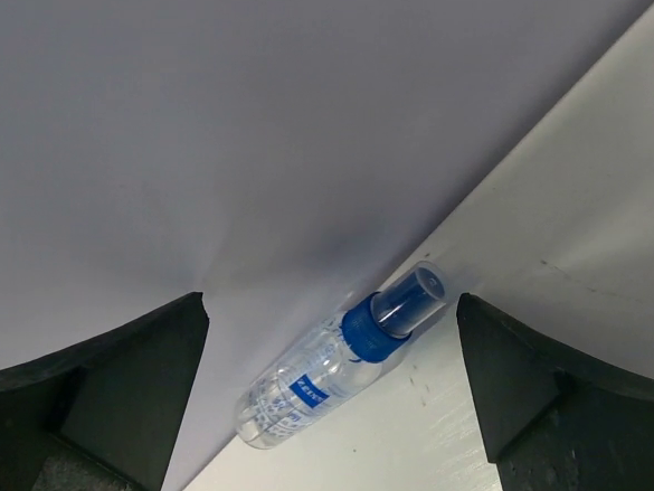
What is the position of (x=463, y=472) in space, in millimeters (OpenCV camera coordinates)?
(47, 78, 147)

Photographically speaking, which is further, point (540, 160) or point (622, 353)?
point (540, 160)

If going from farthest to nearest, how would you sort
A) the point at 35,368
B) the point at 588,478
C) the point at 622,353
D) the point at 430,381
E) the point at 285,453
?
the point at 285,453 → the point at 430,381 → the point at 622,353 → the point at 35,368 → the point at 588,478

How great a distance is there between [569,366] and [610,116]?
0.078 m

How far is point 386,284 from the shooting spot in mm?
181

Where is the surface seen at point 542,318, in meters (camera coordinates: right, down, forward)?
(0.066, 0.022, 0.131)

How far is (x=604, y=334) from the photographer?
0.117 m

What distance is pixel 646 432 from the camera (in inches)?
2.07

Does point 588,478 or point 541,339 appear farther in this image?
point 541,339

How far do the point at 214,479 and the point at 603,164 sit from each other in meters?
0.278

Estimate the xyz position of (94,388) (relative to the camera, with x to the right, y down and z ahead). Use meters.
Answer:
(-0.045, 0.028, 0.087)

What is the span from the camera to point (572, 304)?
124 millimetres

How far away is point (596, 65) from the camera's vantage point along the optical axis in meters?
0.122

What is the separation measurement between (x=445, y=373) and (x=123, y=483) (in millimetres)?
105

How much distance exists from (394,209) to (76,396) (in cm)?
10.5

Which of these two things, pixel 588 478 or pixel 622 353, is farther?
pixel 622 353

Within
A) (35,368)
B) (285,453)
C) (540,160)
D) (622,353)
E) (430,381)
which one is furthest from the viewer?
(285,453)

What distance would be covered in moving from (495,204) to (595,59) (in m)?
0.050

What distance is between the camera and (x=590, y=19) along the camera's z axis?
0.114 meters

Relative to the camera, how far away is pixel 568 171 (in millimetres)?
127

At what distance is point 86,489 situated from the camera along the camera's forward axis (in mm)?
85

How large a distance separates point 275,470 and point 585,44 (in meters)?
0.230

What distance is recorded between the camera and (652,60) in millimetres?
112
